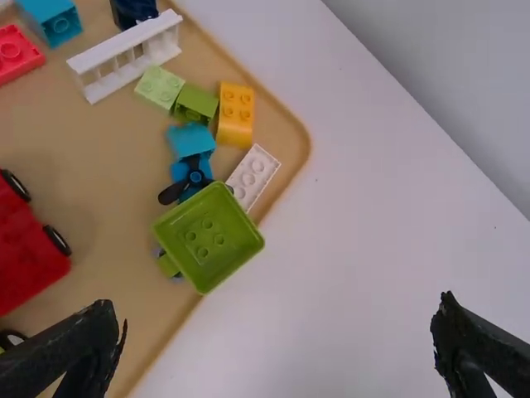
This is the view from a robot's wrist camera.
Query: Is the wooden tray located at column 93, row 163 closer to the left or right edge of the photo?
a. left
b. right
Result: a
Query: Using top-left origin pixel coordinates, which of the yellow block located at column 236, row 109 or the white studded block located at column 252, row 174 has the maximum vertical coordinate?
a. the white studded block
b. the yellow block
Result: a
